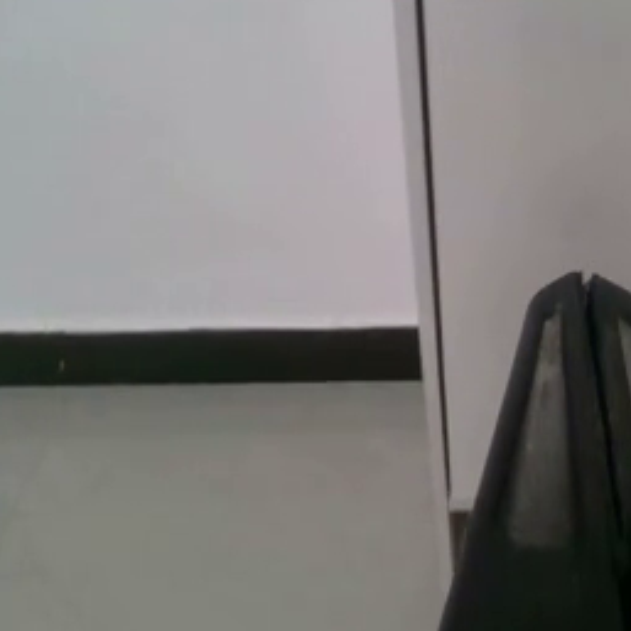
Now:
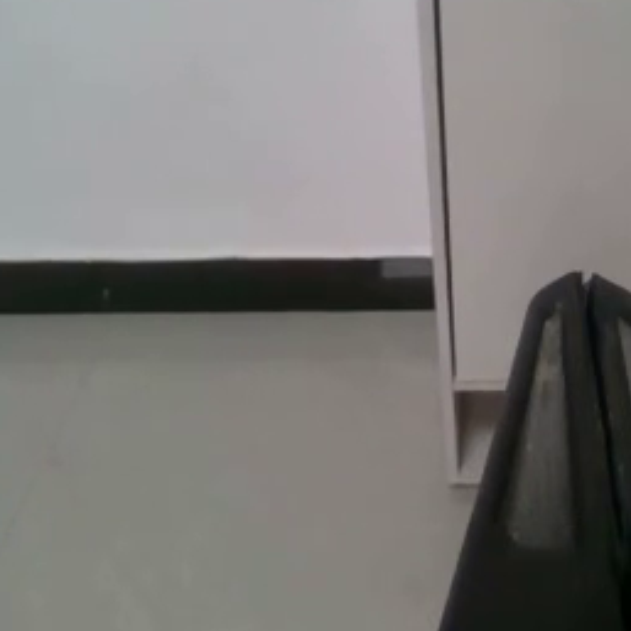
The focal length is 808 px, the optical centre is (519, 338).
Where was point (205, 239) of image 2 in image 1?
[171, 309]
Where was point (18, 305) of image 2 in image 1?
out of view
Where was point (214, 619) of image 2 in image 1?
out of view
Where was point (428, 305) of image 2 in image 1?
[417, 375]
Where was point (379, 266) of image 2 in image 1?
[365, 336]
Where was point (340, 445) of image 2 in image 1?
[320, 549]
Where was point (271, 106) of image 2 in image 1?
[242, 168]
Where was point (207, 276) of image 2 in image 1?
[175, 348]
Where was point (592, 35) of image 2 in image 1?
[619, 134]
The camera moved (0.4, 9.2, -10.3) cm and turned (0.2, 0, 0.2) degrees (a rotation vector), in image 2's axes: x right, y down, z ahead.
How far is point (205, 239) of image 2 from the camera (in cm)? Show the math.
Match in image 1: (171, 309)
Lens distortion: small
Corrected for the turn = (171, 309) rotated by (-0.2, 0, -0.2) degrees = (171, 313)
Shift in y = 313 - 239 = 74 px
Pixels from centre = 313 - 338 = -25 px
Depth = (focal length * move down - pixels from centre * move ahead) / shift = (808 * 9.2 - (-25) * (-10.3)) / 74 = (7433.6 - 257.5) / 74 = 7176.1 / 74 = 97.0 cm
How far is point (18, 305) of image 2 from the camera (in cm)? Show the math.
Match in image 1: out of view, so can't triangulate
Depth ≈ 100.8 cm
